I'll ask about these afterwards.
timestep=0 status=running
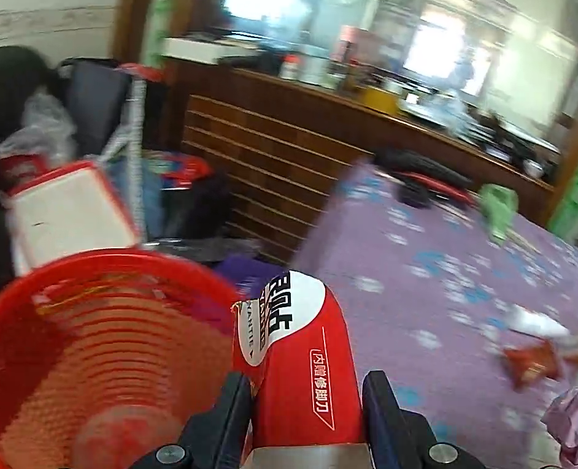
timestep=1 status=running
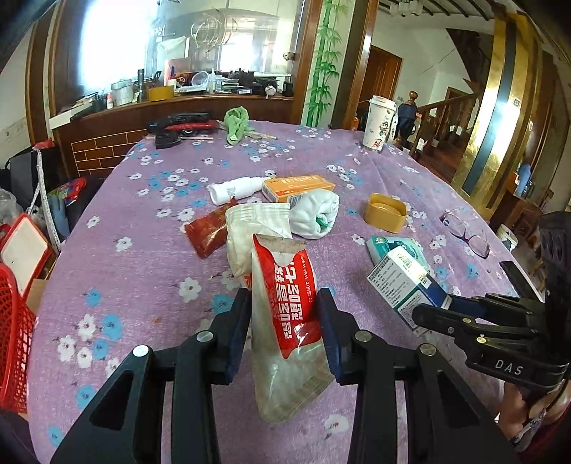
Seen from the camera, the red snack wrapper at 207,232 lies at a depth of 22 cm.
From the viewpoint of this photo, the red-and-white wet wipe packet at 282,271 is 11 cm away.
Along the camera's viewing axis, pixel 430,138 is 258 cm out.
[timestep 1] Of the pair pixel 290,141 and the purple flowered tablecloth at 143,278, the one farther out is pixel 290,141.
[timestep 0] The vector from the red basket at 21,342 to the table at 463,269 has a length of 50 cm.
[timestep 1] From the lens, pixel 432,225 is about 34 cm away.
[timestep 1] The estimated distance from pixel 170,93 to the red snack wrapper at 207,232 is 75 cm.
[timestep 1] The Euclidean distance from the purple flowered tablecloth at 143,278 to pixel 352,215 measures 30 cm.
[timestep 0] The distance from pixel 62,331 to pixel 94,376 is 6 cm.
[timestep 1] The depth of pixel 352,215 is 33 cm.
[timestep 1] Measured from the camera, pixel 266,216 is 15 cm away.
